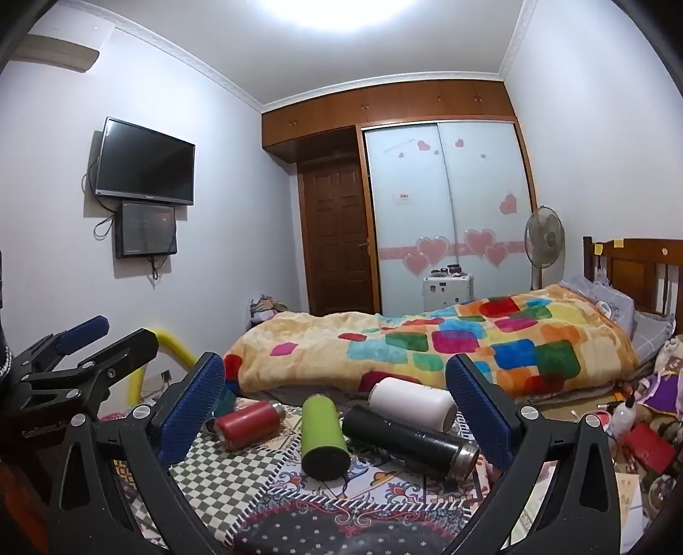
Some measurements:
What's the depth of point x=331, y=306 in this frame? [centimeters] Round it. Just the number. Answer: 316
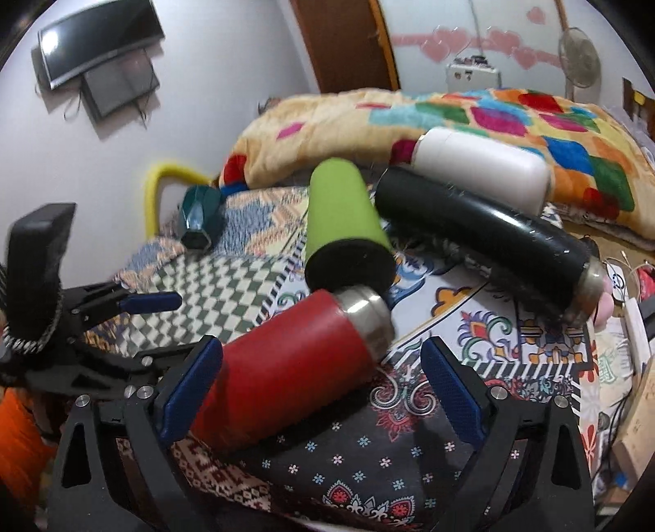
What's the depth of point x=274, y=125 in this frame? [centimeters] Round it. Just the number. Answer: 71
